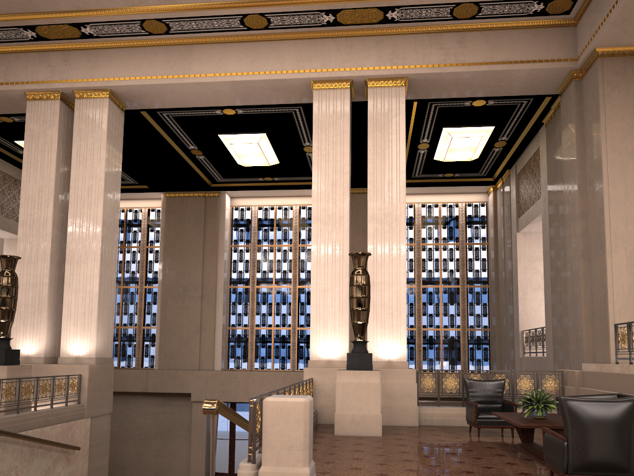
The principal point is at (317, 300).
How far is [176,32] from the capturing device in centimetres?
1034

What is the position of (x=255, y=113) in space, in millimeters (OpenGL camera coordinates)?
(-1366, 4154, -12093)

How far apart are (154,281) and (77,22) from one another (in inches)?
361

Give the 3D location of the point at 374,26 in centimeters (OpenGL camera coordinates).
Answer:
(107, 506, -1007)

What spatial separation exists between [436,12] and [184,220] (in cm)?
1035

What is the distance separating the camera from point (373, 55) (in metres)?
10.1

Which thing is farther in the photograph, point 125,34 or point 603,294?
point 125,34

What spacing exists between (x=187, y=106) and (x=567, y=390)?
30.3 feet

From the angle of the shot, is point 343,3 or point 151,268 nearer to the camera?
point 343,3

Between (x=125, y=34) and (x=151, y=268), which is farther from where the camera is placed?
(x=151, y=268)

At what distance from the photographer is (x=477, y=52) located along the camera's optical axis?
32.6ft

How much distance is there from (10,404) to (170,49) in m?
7.08

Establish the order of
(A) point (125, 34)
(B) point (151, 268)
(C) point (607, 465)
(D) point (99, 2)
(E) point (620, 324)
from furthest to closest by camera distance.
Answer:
(B) point (151, 268) → (A) point (125, 34) → (D) point (99, 2) → (E) point (620, 324) → (C) point (607, 465)

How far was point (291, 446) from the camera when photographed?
448 centimetres

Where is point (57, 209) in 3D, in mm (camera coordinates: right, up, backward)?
(-5140, 1813, -10822)

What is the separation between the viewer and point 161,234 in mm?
17511

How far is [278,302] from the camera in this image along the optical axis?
17.5 m

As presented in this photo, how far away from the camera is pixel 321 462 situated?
5984 millimetres

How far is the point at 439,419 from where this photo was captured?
9.37 meters

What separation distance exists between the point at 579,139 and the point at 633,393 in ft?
15.7

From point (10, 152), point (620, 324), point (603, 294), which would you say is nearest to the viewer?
point (620, 324)

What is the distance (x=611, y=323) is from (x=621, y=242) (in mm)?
1329

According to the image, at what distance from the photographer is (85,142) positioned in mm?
10721
